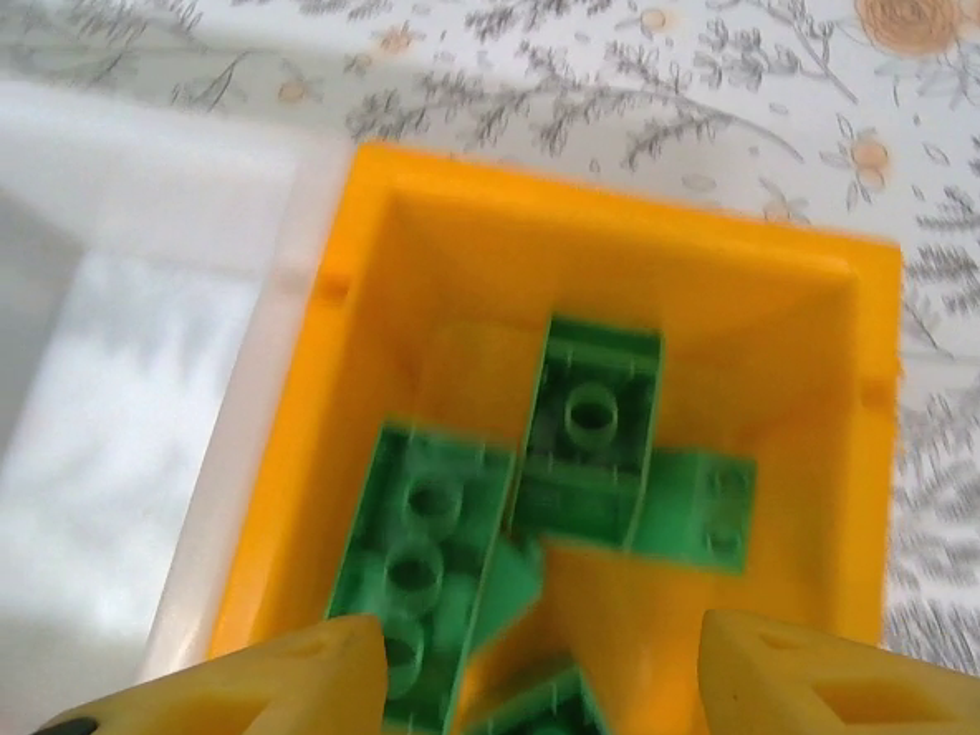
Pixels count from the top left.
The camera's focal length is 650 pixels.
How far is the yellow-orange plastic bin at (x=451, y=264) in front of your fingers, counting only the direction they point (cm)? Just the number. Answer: 9.6
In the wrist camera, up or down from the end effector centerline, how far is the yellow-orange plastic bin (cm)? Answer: up by 3.2
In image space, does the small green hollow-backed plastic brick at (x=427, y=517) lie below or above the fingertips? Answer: Above
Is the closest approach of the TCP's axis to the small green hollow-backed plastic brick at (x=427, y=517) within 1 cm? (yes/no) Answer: No
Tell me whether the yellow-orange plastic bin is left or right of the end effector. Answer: left
